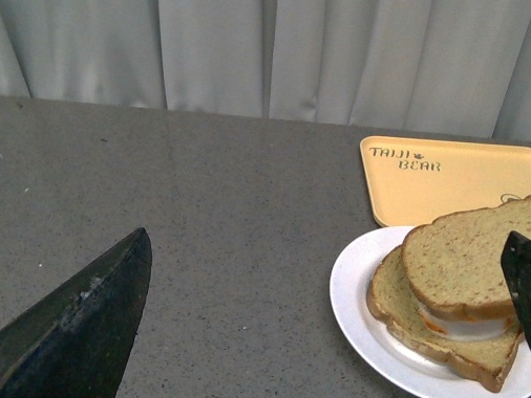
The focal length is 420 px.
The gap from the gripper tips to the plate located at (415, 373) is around 0.296 m.
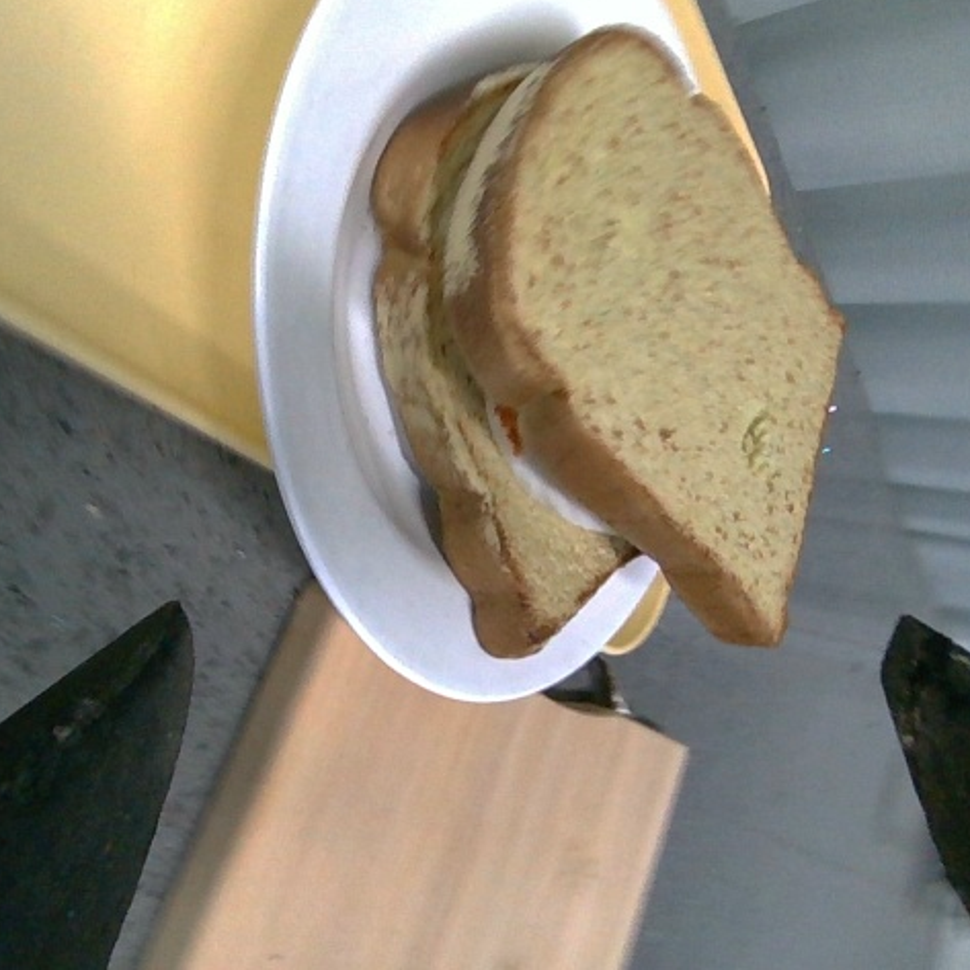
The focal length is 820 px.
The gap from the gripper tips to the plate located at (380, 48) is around 0.118 m.
